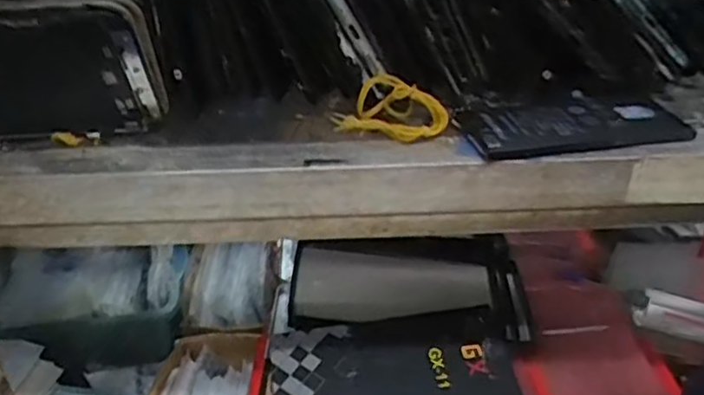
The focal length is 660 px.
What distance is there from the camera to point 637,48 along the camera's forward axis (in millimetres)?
316

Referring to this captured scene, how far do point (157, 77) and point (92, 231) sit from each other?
0.254 feet

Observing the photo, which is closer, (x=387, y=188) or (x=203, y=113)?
(x=387, y=188)

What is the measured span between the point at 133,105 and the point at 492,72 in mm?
176

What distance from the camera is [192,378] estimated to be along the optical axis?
0.600m

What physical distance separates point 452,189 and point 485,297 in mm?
301

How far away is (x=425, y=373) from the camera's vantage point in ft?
1.525

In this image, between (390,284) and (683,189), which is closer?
(683,189)

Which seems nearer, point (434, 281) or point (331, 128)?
point (331, 128)

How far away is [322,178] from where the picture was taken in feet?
0.940

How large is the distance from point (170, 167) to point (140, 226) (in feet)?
0.112

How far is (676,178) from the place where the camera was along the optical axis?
0.286 meters

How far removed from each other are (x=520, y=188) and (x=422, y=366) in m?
0.219

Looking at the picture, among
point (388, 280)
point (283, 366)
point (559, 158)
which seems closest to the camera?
point (559, 158)

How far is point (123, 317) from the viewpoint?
0.699 m

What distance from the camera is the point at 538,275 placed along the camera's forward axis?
585 mm

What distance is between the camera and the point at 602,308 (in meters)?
0.573

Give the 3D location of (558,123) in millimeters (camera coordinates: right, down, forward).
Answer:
(93, -33, 293)

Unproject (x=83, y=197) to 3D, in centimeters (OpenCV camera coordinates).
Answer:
(-11.9, 0.0, 29.1)

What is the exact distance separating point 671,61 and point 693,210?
0.076 meters

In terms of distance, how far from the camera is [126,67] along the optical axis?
0.280m

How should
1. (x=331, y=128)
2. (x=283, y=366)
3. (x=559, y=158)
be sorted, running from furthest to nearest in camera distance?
(x=283, y=366) → (x=331, y=128) → (x=559, y=158)

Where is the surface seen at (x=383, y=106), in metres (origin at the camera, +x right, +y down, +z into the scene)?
(0.016, -0.045, 0.326)
